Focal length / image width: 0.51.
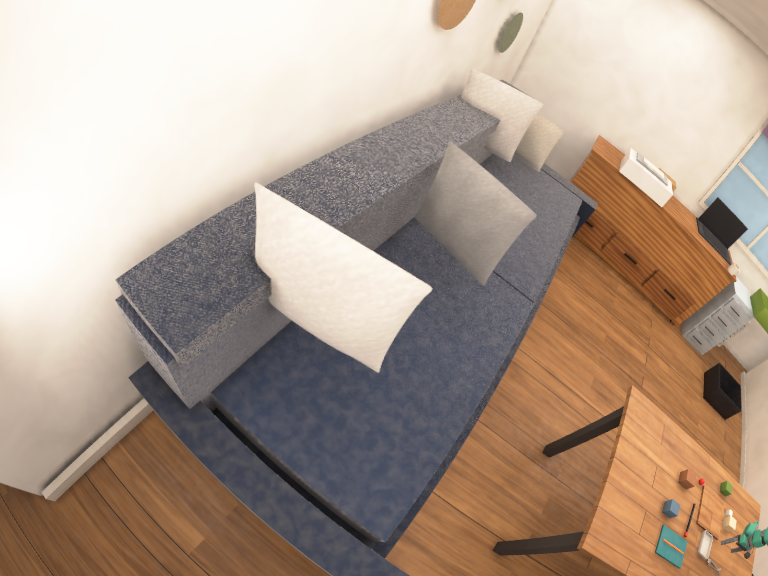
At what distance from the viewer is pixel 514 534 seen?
5.791 ft

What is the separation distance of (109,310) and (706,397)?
14.782 ft

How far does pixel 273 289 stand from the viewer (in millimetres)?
1109

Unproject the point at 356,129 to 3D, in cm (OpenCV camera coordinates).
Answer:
(-13.5, -77.6, 180.4)

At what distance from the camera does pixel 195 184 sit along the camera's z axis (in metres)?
1.16

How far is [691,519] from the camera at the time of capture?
1.20m

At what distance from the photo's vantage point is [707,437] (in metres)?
2.53

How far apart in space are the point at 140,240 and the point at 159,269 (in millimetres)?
208

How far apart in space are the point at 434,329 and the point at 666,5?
349.1 cm

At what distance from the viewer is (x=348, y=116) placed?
1.66 meters

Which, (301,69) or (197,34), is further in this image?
(301,69)

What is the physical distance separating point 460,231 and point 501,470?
1370mm

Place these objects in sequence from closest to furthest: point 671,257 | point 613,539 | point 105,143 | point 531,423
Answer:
point 105,143 < point 613,539 < point 531,423 < point 671,257

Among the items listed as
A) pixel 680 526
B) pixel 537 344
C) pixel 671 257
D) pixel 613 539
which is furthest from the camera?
pixel 671 257

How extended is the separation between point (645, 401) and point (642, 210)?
83.23 inches

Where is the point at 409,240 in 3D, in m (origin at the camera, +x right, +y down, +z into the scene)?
(0.128, -0.239, 1.955)

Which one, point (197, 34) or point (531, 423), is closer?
point (197, 34)

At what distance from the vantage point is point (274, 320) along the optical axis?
1354 millimetres

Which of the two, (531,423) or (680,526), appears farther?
(531,423)

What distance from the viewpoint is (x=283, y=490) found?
1119 millimetres

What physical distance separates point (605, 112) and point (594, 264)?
1507 millimetres

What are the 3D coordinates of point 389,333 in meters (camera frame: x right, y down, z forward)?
(0.015, 0.120, 1.028)

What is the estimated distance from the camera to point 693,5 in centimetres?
196.3
